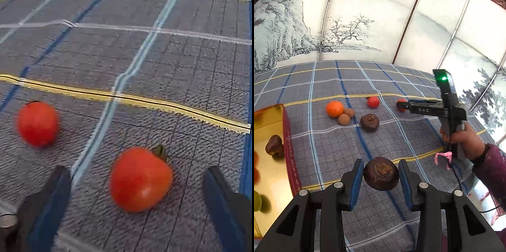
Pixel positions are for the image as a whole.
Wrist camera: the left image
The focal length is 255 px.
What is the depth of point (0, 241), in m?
0.06
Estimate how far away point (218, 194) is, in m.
0.10
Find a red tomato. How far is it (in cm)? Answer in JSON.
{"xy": [140, 179], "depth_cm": 12.5}
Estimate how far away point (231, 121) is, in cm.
16.9
